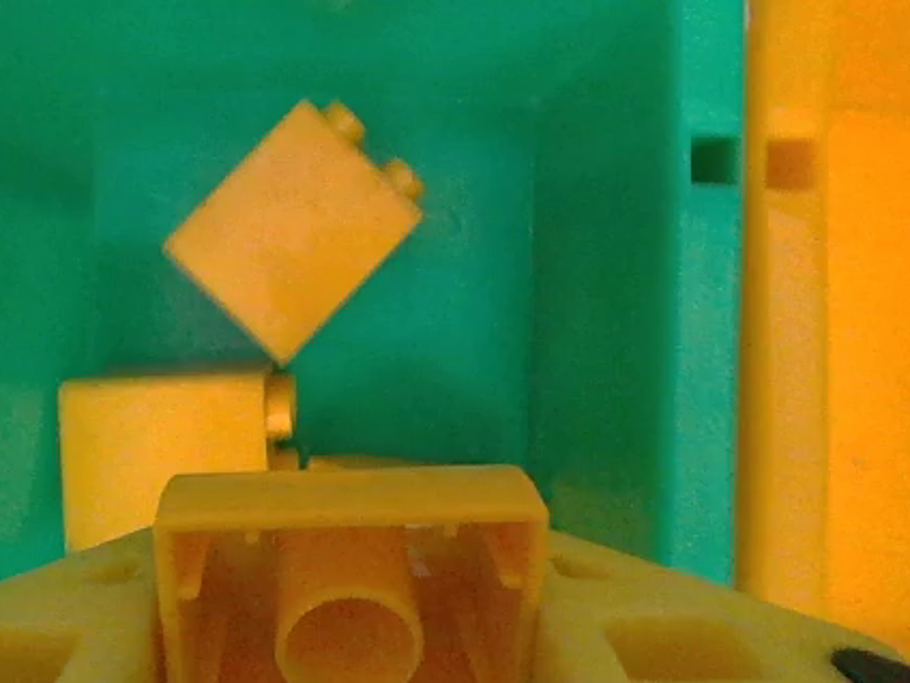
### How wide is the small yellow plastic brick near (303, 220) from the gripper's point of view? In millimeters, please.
about 38 millimeters

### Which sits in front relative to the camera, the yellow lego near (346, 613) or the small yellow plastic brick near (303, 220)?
the yellow lego

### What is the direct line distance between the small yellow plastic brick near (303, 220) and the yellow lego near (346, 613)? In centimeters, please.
about 8.7 centimeters

